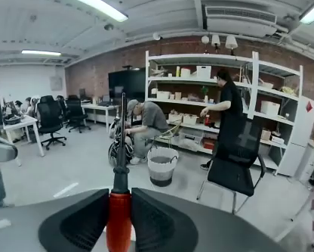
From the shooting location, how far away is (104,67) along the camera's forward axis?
3.289 metres

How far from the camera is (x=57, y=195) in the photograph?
0.887 meters

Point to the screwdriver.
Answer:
(118, 225)

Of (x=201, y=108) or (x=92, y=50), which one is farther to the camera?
(x=92, y=50)

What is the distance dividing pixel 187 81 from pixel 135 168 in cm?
188.0

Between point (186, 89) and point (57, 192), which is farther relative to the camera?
point (186, 89)

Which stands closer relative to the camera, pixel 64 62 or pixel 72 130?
pixel 72 130

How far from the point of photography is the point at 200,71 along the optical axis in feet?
6.669

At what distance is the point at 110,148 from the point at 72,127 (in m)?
2.551

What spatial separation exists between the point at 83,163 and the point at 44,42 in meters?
3.751

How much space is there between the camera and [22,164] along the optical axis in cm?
106.9

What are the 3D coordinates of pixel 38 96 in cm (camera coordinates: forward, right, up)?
(206.5, -322.5, 93.8)

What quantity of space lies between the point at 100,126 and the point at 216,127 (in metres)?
3.367

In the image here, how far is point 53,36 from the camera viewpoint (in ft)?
6.020

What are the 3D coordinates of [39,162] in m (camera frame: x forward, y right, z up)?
(1.270, -2.045, -0.646)

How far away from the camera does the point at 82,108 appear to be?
3224 mm

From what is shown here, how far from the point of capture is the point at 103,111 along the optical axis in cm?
371.7

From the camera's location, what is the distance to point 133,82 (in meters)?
2.692
